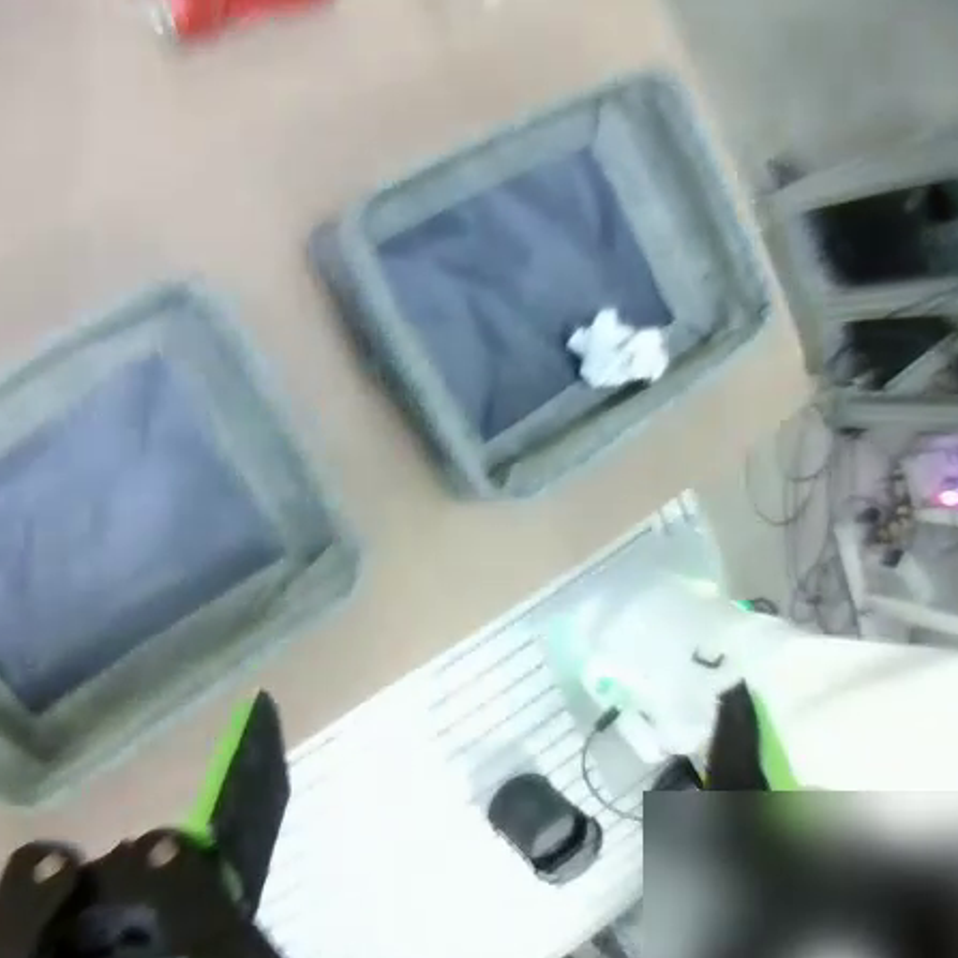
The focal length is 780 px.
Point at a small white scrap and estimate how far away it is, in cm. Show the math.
Position in the image: (620, 356)
Edges: (613, 310), (624, 384)
Size in pixels = sqrt((624 - 613)^2 + (384 - 310)^2) = 75 px
True size: about 5.6 cm
Depth = focal length * true size / size in pixels = 780 * 5.6 / 75 = 58.2 cm
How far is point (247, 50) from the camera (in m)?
0.458
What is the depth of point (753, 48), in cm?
167.6
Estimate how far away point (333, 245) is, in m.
0.461
